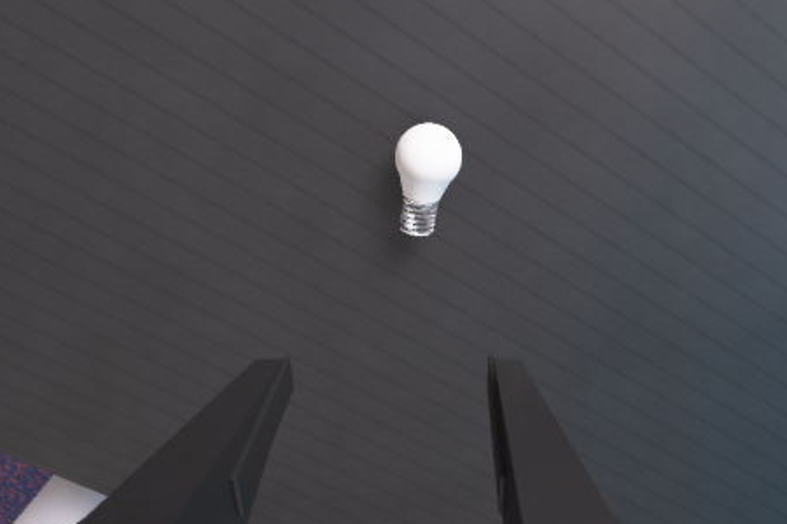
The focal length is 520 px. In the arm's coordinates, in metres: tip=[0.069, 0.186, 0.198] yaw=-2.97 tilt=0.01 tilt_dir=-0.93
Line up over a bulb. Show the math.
Bulb: pixel (425, 173)
Going straight down, the gripper lands at: (426, 154)
Gap right in the image: about 0.000 m
Gap up in the image: about -0.008 m
Image right, in the arm's axes = (cos(yaw), sin(yaw)) = (cos(-2.97), sin(-2.97)) = (-0.985, -0.171)
Image up, in the arm's axes = (-sin(yaw), cos(yaw)) = (0.171, -0.985)
Move = gap right * image right + gap up * image up = 0.000 * (-0.985, -0.171) + (-0.008) * (0.171, -0.985) = (-0.001, 0.008) m
New position = tip + move = (0.069, 0.186) + (-0.001, 0.008) = (0.068, 0.194) m
Distance to move = sqrt((-0.001)^2 + 0.008^2) = 0.008 m
Lined up before moving (within 0.02 m)? 0.008 < 0.02, so yes
